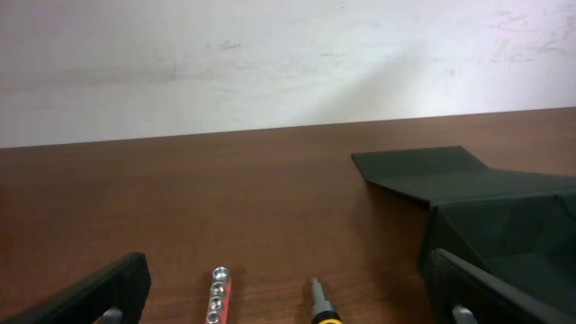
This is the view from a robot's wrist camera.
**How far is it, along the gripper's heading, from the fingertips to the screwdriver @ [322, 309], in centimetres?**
9.3 cm

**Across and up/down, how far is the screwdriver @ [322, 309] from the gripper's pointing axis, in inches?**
right by 1.1 in, then down by 5.6 in

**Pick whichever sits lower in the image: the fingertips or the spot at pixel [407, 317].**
the spot at pixel [407, 317]

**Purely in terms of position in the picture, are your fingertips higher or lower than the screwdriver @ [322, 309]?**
higher

